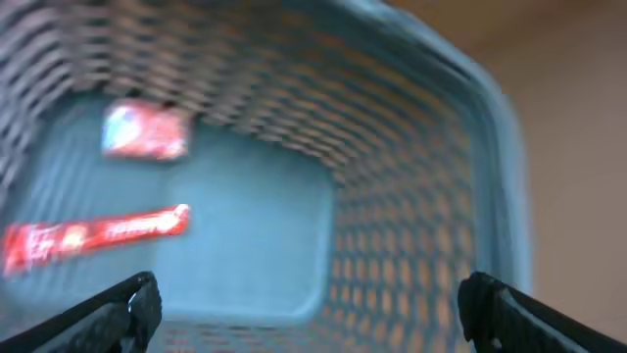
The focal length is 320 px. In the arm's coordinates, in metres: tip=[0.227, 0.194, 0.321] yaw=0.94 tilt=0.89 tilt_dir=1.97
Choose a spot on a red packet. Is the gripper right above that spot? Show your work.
Red packet: at (147, 128)
Spot straight below the gripper: (163, 271)
Gap right in the picture ~ -0.038 m
Gap up in the picture ~ 0.145 m
Picture right, in the arm's axes = (cos(yaw), sin(yaw)) = (cos(0.94), sin(0.94)) = (0.590, 0.808)
Picture up, in the arm's axes = (-sin(yaw), cos(yaw)) = (-0.808, 0.590)
Move = gap right * picture right + gap up * picture up = -0.038 * (0.590, 0.808) + 0.145 * (-0.808, 0.590) = (-0.140, 0.055) m
New position = tip + move = (0.227, 0.194) + (-0.140, 0.055) = (0.087, 0.249) m
Length of the move = sqrt((-0.140)**2 + 0.055**2) = 0.150 m
Lined up (within 0.02 m)? 0.150 >= 0.02, so no
